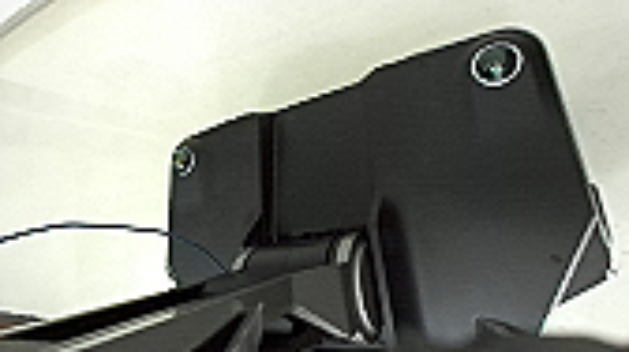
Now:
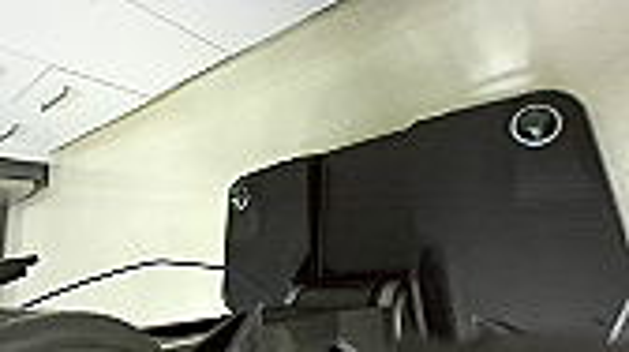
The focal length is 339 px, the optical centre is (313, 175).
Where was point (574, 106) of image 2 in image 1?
[533, 42]
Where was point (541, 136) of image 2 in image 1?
[500, 76]
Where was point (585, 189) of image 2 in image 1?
[544, 128]
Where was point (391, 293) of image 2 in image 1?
[348, 248]
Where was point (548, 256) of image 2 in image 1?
[507, 199]
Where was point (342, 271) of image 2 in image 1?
[297, 233]
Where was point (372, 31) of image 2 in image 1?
out of view
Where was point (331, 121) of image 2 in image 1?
[285, 84]
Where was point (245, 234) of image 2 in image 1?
[190, 200]
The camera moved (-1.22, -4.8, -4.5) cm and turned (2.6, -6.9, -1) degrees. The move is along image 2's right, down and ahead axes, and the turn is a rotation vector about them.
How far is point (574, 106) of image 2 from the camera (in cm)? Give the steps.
In image 1: (533, 42)
Lens distortion: small
Corrected for the turn = (533, 42) rotated by (-2.6, 6.9, 1) degrees = (594, 53)
Parallax in y = 53 - 106 = -53 px
Pixels from centre = 53 - 175 = -122 px
Depth = (focal length * move down - pixels from centre * move ahead) / parallax = (339 * (-4.8) - (-122) * (-4.5)) / (-53) = (-1627.2 - 549) / (-53) = -2176.2 / (-53) = 41.1 cm
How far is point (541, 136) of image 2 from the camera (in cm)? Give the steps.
In image 1: (500, 76)
Lens distortion: small
Corrected for the turn = (500, 76) rotated by (-2.6, 6.9, 1) degrees = (556, 89)
Parallax in y = 89 - 136 = -47 px
Pixels from centre = 89 - 175 = -86 px
Depth = (focal length * move down - pixels from centre * move ahead) / parallax = (339 * (-4.8) - (-86) * (-4.5)) / (-47) = (-1627.2 - 387) / (-47) = -2014.2 / (-47) = 42.9 cm
